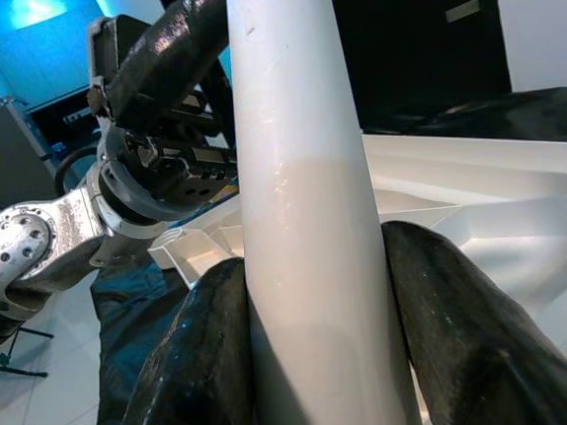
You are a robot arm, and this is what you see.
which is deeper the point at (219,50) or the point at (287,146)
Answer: the point at (219,50)
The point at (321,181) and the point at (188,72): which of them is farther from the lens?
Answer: the point at (188,72)
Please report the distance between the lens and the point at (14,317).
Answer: 0.236 m
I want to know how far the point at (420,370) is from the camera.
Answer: 0.070 m
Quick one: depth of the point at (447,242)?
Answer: 0.078 m
